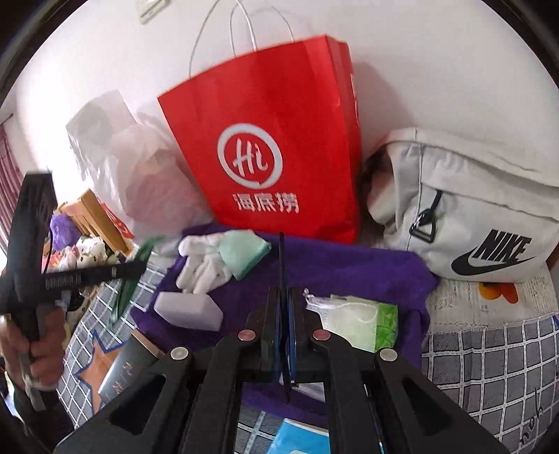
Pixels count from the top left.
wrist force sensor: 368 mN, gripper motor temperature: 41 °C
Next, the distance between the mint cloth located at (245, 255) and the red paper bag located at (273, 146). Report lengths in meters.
0.156 meters
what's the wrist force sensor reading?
it's reading 368 mN.
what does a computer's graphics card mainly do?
it mainly renders the images that get shown on the screen.
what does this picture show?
it shows a cluttered fabric-covered surface by a wall, with shopping and cloth bags, a purple cloth with small items on it, and dark gripper parts in the foreground.
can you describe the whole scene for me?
a big red shopping bag with a white logo stands against a pale wall, with a white plastic bag on one side and a light grey fabric bag on the other. in front of it there's a purple cloth holding a white block, some pale and mint fabric and a white and green packet. dark gripper parts reach in from the bottom and the left, where a hand is also visible.
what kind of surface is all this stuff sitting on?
it's on patterned fabric, with a purple cloth laid over part of it.
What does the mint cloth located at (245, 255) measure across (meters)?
0.066 meters
